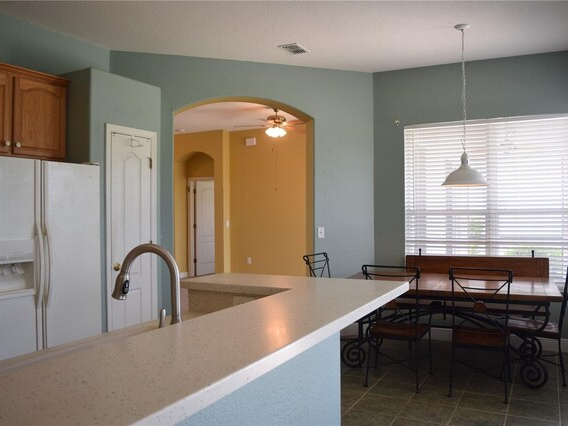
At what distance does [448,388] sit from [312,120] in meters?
2.86

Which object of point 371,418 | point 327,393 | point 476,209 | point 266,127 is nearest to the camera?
point 327,393

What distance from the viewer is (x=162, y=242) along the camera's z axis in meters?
4.49

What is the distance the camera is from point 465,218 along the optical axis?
5.02 meters

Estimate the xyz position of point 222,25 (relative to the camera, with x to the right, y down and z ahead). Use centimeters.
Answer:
(-47, -144, 383)

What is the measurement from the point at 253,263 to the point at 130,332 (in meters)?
6.93

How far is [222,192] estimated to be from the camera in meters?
8.81

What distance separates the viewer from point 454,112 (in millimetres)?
5011

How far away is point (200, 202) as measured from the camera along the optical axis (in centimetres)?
1024

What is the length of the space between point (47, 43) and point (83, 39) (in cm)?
31

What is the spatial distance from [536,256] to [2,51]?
4823mm

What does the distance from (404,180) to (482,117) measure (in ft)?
3.24

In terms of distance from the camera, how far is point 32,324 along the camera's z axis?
324cm

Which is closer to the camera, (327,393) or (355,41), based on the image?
(327,393)

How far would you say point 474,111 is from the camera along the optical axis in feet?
16.2

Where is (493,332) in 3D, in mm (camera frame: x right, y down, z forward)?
(1515, 864, 3561)

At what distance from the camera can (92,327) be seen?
12.0ft

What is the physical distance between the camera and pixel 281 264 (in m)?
8.36

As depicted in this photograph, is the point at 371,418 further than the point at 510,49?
No

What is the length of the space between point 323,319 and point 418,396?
2617mm

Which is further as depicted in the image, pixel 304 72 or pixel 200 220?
pixel 200 220

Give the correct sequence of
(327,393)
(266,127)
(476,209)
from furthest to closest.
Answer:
(266,127) → (476,209) → (327,393)

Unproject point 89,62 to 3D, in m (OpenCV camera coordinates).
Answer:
(-1.64, -1.27, 4.24)
